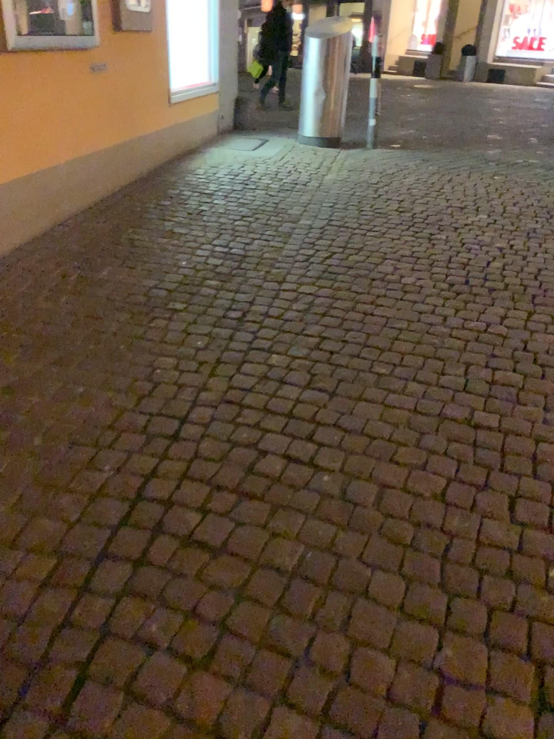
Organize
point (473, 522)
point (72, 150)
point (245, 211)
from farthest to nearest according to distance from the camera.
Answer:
point (245, 211)
point (72, 150)
point (473, 522)

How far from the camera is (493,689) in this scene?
4.29 feet

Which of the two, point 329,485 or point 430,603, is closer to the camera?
point 430,603

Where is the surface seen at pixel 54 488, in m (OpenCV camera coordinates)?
(-0.67, 0.38, 1.86)

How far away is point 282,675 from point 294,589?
24 centimetres

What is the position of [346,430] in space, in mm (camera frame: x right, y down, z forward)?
(247, 241, 2145)

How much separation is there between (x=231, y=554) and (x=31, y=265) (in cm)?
237

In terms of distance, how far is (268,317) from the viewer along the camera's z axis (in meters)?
2.96

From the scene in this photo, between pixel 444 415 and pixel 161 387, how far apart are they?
3.52ft

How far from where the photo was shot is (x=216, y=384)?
7.92ft

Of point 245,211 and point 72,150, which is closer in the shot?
point 72,150

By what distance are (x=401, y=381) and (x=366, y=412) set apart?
278 millimetres

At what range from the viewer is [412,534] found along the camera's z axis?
1.71 m

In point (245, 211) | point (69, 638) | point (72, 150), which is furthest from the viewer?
point (245, 211)

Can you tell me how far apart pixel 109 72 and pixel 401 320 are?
9.66ft

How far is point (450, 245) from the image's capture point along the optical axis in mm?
3947

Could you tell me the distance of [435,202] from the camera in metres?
4.86

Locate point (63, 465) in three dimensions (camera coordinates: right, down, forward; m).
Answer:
(-0.68, 0.33, 1.95)

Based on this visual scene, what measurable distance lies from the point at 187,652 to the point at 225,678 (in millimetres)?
110

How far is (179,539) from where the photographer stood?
66.6 inches

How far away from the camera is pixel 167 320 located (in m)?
2.89

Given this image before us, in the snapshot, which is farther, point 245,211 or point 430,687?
point 245,211

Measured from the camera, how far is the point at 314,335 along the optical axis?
2799 millimetres
